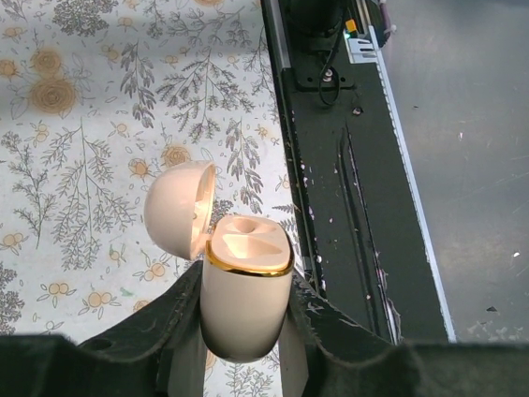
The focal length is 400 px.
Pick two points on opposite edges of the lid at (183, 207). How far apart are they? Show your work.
Actual size ~ 1.7 cm
Edges: (145, 201), (210, 212)
Size in pixels = sqrt((210 - 145)**2 + (212 - 201)**2) = 66 px
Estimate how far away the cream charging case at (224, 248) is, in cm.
10.1
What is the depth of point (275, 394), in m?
0.360
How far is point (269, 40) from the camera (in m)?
0.478
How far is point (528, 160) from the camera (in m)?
0.484
